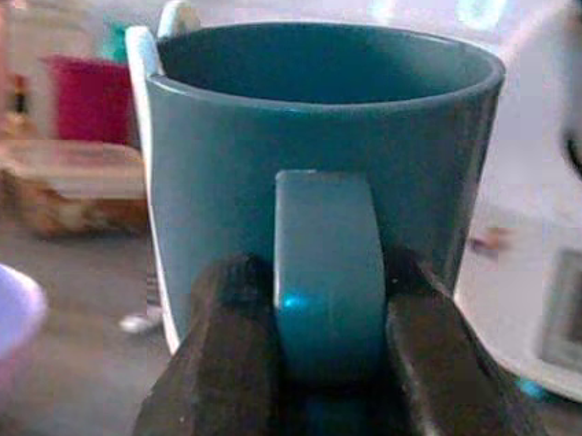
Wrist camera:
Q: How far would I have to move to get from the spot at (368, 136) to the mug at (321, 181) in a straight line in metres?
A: 0.012
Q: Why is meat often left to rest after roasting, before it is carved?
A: Resting helps the meat hold on to its juices when it is cut.
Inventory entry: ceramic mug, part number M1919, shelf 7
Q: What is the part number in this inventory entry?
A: The part number is M1919.
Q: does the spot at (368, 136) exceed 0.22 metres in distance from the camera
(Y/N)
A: N.
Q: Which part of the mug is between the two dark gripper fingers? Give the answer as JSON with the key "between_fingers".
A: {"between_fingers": "handle"}
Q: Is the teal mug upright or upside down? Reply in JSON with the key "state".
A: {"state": "upright"}
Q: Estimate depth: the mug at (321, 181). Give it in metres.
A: 0.088
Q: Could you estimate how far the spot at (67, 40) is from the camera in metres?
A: 0.741
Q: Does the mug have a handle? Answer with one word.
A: Yes
